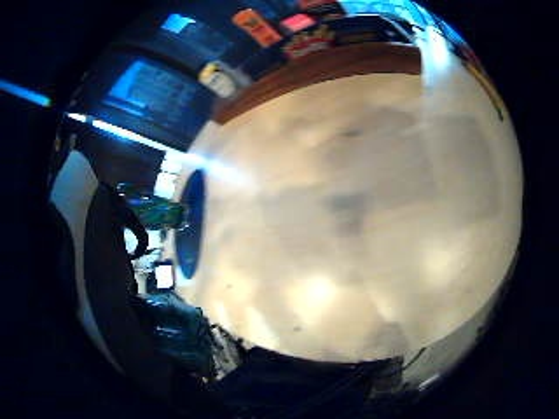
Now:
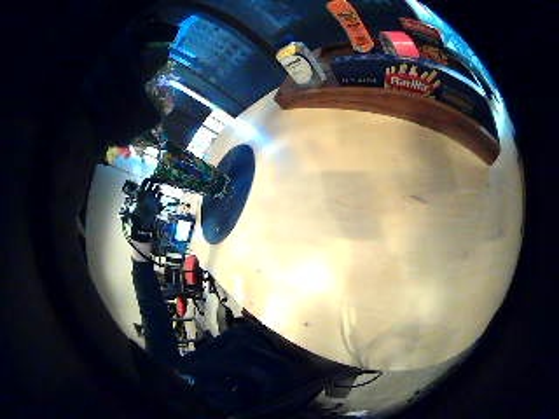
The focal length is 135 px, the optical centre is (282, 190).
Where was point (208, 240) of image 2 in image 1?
[188, 276]
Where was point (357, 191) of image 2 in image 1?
[291, 159]
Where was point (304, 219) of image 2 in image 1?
[253, 211]
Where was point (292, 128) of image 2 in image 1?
[229, 137]
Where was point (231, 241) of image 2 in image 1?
[203, 268]
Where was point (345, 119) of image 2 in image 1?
[268, 108]
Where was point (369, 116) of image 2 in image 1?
[287, 95]
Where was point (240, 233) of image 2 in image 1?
[207, 255]
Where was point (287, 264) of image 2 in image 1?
[252, 267]
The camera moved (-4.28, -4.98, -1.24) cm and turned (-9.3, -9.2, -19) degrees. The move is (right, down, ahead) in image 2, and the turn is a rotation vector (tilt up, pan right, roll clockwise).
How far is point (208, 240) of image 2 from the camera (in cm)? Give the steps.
Same point in image 1: (188, 276)
Lens distortion: too large to triangulate
Estimated depth ≈ 34.8 cm
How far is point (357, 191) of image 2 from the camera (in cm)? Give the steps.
Same point in image 1: (291, 159)
Lens distortion: too large to triangulate
Estimated depth ≈ 15.1 cm
